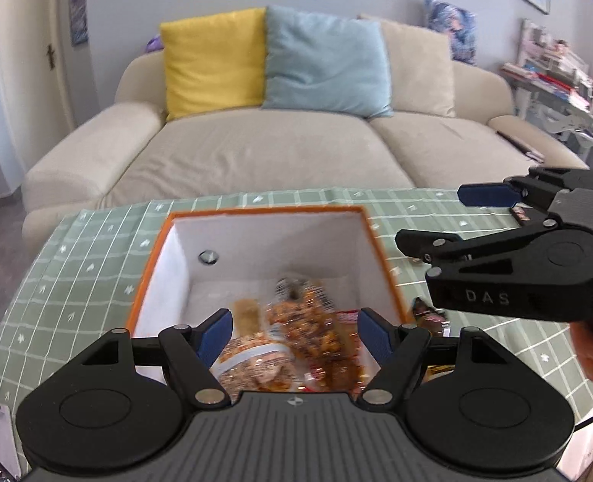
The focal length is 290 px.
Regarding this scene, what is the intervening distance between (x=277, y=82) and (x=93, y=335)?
2.916 feet

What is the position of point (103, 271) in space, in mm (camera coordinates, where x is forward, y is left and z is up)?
(365, 297, -46)

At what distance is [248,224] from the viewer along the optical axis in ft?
0.993

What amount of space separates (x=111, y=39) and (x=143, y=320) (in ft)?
4.780

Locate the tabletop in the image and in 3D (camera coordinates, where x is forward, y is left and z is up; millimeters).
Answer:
(83, 265), at (373, 351, -39)

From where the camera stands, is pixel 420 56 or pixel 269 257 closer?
pixel 269 257

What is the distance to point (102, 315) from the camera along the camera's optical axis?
30.8 cm

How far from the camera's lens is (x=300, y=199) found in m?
0.510

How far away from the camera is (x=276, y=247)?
32.6 cm

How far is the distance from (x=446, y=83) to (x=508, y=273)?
1.196 metres

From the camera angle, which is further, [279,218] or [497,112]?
[497,112]

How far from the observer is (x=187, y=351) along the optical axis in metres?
0.080

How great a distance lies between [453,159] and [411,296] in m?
0.517

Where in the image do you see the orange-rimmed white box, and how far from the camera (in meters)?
[263, 212], 0.295 meters

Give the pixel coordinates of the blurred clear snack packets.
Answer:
(308, 327)

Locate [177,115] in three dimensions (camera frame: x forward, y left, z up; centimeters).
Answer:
(90.2, 43.1, 45.9)

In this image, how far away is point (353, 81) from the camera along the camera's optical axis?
0.834 meters

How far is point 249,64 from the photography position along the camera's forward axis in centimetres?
84.7

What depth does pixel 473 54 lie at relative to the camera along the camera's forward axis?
3.352 feet

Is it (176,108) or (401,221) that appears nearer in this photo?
(401,221)
